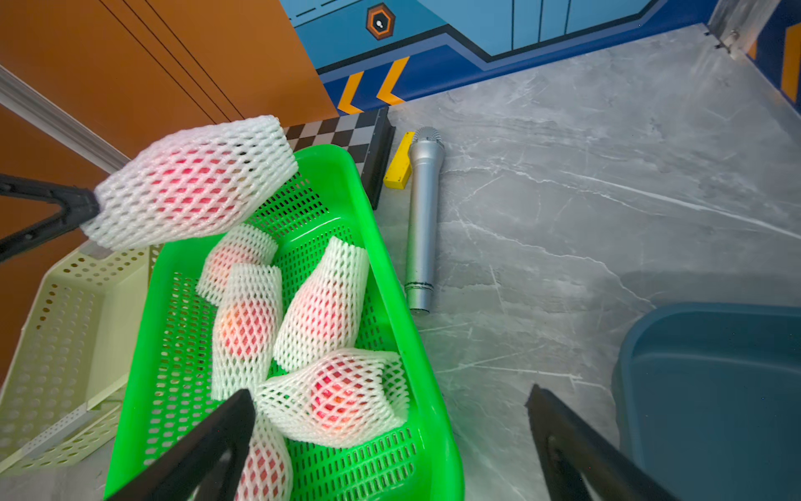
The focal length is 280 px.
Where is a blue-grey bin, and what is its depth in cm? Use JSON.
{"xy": [715, 390], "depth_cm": 19.7}
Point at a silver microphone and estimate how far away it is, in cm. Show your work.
Pixel: (422, 225)
Edge pixels: (421, 311), (427, 127)
Size in pixels = sqrt((427 - 421)^2 + (311 - 127)^2) = 184 px
Real size ≈ 22.3 cm
Depth = focal length * real size / size in pixels = 280 * 22.3 / 184 = 33.9 cm
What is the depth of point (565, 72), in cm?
40.2
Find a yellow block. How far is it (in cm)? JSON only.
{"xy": [399, 160], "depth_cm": 40.2}
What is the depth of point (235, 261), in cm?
34.1
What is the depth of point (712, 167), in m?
0.275
